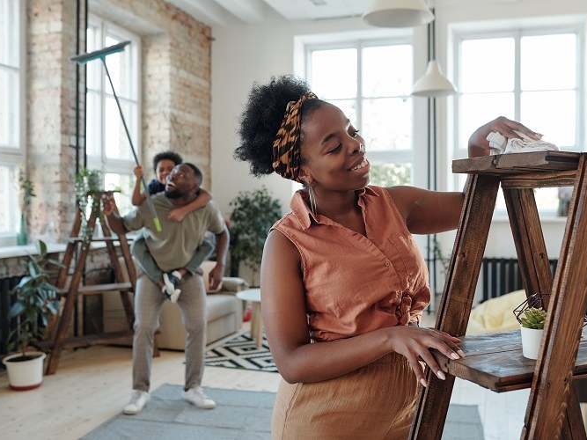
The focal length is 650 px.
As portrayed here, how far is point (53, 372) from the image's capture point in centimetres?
459

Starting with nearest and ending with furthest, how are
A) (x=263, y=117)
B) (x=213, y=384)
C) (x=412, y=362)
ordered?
(x=412, y=362) → (x=263, y=117) → (x=213, y=384)

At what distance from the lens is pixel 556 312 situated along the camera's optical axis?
0.99 m

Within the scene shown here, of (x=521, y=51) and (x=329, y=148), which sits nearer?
(x=329, y=148)

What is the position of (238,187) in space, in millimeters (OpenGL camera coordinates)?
(-661, 394, -7715)

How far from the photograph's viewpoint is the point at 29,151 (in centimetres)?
531

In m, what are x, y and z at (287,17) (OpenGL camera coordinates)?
(-0.07, 2.30, -7.34)

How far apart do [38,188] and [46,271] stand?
1024mm

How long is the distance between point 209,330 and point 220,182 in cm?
263

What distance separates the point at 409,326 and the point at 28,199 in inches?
185

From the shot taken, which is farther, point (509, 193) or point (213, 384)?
point (213, 384)

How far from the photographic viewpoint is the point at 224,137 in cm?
782

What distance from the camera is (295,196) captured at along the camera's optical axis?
1469mm

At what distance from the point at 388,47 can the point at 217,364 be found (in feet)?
14.6

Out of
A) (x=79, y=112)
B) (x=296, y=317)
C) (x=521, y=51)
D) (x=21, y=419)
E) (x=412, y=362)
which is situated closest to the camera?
(x=412, y=362)

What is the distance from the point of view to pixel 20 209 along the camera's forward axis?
5.21m

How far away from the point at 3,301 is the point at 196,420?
1887 mm

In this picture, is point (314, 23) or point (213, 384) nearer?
point (213, 384)

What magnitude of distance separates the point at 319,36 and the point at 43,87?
3411 mm

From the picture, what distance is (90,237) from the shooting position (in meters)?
4.74

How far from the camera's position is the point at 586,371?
3.38ft

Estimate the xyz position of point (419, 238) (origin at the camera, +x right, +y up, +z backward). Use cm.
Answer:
(139, -20, -715)

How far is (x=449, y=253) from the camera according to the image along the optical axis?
23.2ft
